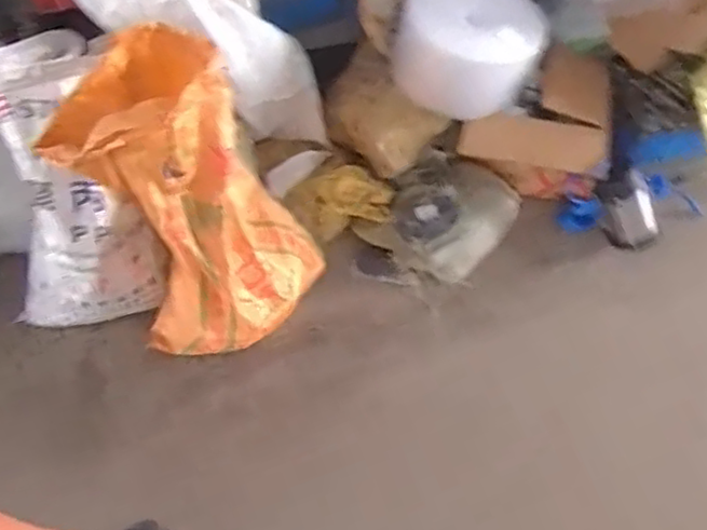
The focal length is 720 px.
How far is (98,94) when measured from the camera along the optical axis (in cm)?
139.3

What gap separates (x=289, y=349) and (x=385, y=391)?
0.892 ft

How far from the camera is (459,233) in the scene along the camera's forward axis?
184.1 cm

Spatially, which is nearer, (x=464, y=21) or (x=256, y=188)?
(x=464, y=21)

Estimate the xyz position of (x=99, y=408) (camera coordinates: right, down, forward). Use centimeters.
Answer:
(-60.8, 34.4, 172.6)

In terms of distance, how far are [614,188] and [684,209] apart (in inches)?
13.96

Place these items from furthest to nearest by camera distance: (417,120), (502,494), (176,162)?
(417,120) → (502,494) → (176,162)

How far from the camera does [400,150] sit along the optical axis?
195.3 centimetres

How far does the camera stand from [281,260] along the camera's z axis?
5.616 feet

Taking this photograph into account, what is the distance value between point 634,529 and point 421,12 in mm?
1245

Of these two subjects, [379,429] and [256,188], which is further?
[256,188]

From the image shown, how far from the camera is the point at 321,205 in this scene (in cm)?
194.4

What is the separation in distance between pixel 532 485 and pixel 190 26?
1.201 metres

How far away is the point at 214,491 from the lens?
5.177ft

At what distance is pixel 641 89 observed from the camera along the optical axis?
197.8 cm

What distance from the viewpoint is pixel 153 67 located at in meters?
1.425

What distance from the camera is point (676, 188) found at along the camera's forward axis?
213.1cm

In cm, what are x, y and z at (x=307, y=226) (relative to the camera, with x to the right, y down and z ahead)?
(-12.7, -10.6, 196.9)

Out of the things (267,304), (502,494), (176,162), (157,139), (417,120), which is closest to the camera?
(157,139)

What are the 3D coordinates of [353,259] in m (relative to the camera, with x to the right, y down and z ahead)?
(0.000, -0.015, 1.972)

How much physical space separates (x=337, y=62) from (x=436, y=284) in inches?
31.52

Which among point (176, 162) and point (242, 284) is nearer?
point (176, 162)

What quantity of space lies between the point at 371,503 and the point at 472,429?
0.906 ft
